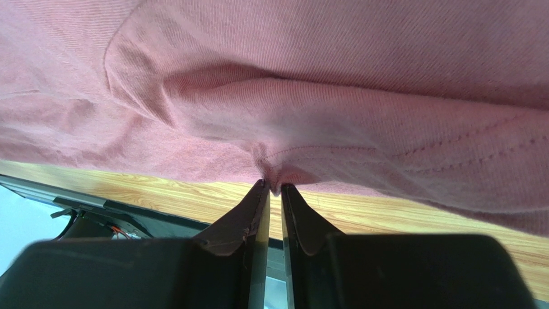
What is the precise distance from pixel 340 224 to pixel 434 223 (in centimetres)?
6.1

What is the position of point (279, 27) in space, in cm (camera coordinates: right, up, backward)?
(0.1, 3.2, -7.4)

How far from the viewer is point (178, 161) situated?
0.18m

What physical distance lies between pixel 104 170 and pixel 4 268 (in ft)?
1.92

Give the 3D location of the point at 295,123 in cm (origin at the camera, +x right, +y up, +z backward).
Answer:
(0.7, 1.1, -9.9)

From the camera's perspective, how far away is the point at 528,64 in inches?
2.58

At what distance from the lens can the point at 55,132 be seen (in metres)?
0.23

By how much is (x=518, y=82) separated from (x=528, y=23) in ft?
0.05

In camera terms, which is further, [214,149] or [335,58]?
[214,149]

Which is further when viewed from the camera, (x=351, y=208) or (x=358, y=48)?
(x=351, y=208)

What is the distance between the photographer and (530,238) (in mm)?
143

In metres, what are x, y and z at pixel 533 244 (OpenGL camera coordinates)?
(0.131, -0.046, -0.146)

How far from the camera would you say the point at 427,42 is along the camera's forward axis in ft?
0.22

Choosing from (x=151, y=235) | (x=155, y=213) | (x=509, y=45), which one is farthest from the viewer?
(x=151, y=235)

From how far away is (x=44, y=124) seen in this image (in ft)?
0.72

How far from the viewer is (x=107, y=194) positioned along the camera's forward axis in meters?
0.37

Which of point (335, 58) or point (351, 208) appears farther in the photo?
point (351, 208)

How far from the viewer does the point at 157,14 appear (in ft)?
0.27

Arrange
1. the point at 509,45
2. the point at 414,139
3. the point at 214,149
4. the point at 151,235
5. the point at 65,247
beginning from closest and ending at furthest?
the point at 65,247
the point at 509,45
the point at 414,139
the point at 214,149
the point at 151,235

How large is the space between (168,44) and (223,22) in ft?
0.08

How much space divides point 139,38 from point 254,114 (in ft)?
0.14

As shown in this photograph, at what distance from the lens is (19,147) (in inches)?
12.02

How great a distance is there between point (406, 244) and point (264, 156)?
0.11 metres
